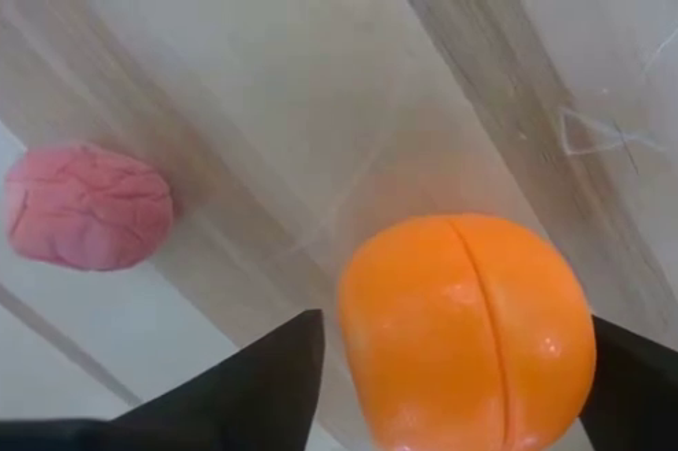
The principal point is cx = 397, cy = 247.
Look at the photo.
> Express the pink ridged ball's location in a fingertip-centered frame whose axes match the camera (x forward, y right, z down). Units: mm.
(-20, -73, -27)
